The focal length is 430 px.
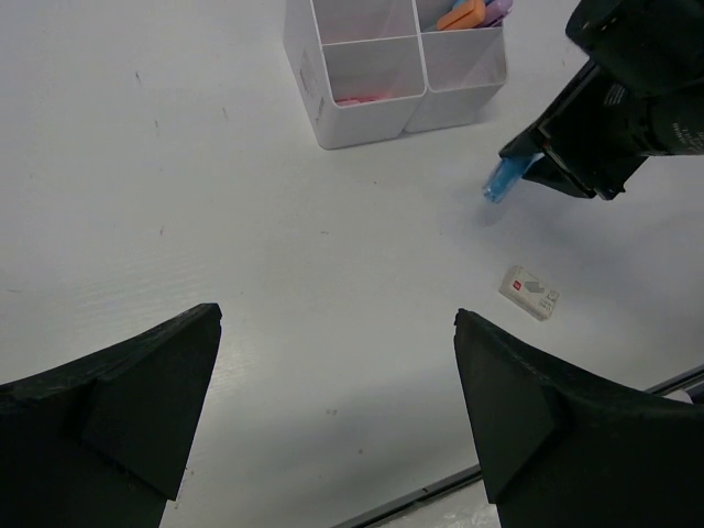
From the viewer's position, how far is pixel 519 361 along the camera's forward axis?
9.5cm

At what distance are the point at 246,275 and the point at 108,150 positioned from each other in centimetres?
16.6

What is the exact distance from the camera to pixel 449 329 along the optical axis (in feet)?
1.338

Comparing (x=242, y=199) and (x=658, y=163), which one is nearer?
(x=242, y=199)

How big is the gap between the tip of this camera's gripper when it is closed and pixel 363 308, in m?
0.246

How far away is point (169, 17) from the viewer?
0.432 meters

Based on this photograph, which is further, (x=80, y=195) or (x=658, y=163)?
(x=658, y=163)

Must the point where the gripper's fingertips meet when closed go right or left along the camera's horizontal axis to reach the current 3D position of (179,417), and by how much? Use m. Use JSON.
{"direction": "left", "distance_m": 0.041}

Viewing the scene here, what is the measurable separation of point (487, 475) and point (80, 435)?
94mm

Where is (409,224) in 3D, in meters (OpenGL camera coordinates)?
(0.057, 0.043, -0.430)

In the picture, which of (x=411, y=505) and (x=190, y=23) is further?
(x=190, y=23)

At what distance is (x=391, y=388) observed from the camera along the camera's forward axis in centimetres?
37.8

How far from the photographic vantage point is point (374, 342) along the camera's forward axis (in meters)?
0.387

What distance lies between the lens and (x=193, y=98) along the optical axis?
412mm

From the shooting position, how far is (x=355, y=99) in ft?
1.446

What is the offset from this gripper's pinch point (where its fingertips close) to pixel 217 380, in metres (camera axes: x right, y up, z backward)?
(-0.103, -0.074, -0.198)

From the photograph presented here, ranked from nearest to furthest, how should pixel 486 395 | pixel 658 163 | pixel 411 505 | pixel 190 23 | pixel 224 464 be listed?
pixel 486 395 → pixel 224 464 → pixel 411 505 → pixel 190 23 → pixel 658 163

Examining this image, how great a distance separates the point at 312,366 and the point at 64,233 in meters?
0.232

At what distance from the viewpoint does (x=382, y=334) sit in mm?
391

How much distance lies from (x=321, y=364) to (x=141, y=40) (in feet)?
1.172

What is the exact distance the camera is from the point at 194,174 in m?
0.391

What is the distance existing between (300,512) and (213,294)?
18.8cm

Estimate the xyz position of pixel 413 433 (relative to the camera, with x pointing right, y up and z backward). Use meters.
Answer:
(0.053, -0.143, -0.372)

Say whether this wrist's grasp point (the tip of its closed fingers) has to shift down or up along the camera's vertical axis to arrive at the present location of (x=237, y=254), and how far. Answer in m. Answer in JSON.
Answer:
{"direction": "up", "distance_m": 0.028}

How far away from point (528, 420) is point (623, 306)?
460 millimetres

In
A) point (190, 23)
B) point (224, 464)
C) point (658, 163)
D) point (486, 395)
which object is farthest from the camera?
point (658, 163)

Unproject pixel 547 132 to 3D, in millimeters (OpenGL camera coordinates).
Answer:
(137, 95, -300)
